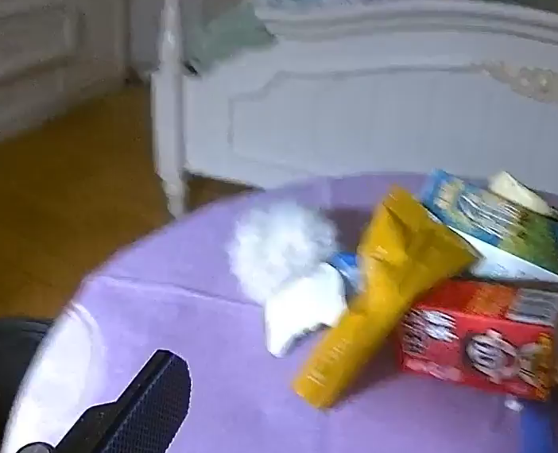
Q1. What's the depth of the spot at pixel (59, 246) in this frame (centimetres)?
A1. 132.2 cm

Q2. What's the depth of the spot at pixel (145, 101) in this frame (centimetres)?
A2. 243.2 cm

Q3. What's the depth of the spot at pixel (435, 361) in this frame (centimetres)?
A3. 24.0 cm

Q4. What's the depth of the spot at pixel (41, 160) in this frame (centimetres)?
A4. 181.1 cm

